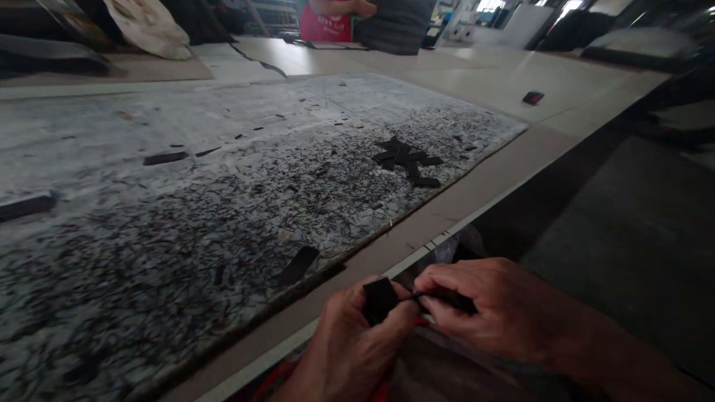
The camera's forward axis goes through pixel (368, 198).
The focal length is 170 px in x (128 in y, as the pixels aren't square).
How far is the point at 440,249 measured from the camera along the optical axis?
0.962 metres

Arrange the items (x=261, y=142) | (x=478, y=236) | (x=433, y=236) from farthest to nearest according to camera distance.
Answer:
(x=478, y=236) → (x=261, y=142) → (x=433, y=236)

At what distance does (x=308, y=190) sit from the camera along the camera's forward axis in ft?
0.848

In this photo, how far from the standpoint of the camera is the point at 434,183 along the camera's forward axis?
305 millimetres

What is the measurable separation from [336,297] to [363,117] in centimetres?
46.7

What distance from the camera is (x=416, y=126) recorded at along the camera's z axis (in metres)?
0.429

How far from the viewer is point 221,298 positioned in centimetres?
16.4

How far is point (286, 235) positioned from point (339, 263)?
7.7 centimetres

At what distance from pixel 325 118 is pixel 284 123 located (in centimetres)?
9.1

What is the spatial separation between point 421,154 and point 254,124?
350mm

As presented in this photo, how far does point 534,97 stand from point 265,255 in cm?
115.4

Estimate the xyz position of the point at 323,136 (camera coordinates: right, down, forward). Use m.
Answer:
(-0.090, -0.164, 0.350)

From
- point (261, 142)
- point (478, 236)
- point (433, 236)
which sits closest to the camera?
point (433, 236)

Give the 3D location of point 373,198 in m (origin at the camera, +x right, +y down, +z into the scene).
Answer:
(0.007, 0.000, 0.264)

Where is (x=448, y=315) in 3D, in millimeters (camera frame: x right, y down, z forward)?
(58, 111, 125)

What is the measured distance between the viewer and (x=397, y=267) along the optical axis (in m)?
0.212

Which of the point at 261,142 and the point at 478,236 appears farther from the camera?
the point at 478,236

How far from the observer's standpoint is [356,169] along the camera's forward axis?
0.989ft

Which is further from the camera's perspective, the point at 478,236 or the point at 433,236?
the point at 478,236

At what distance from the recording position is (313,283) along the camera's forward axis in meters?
0.186

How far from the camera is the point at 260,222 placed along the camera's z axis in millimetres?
218

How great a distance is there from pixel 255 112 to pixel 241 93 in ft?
0.470

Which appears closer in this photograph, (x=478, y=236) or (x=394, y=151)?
(x=394, y=151)
